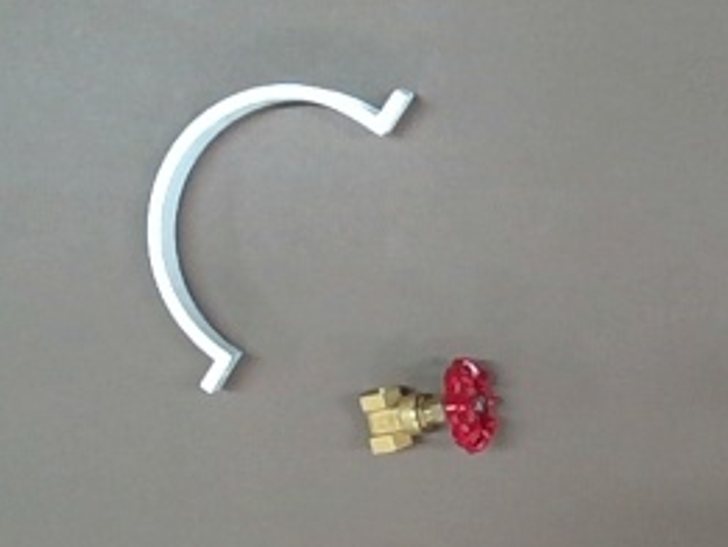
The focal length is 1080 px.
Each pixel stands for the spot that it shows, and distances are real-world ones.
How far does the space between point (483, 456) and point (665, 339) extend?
0.123 meters

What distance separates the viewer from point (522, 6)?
1.962 ft

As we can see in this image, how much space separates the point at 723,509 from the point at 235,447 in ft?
0.940

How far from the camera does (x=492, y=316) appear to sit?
610 mm

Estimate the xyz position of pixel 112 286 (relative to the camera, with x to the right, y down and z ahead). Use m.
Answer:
(-0.143, 0.009, 0.648)

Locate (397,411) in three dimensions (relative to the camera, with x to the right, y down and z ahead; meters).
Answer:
(0.019, 0.077, 0.599)

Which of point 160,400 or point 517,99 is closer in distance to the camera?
point 517,99

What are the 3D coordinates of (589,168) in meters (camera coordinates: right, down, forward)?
(0.125, -0.057, 0.596)

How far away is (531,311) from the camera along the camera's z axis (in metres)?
0.606

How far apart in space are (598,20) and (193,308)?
0.899 feet

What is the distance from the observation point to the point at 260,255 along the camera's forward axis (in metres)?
0.631

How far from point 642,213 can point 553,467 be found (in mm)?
152

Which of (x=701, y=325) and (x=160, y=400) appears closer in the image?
(x=701, y=325)

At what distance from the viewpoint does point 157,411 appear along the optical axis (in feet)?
2.126

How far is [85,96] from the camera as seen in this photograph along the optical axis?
64.4 centimetres

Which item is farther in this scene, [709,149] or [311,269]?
[311,269]

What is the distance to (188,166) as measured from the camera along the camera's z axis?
0.626 meters

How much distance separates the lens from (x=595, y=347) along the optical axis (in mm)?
600

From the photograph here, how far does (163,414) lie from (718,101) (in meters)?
0.362

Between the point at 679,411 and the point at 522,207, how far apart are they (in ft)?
0.475

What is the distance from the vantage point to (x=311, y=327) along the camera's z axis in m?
0.629
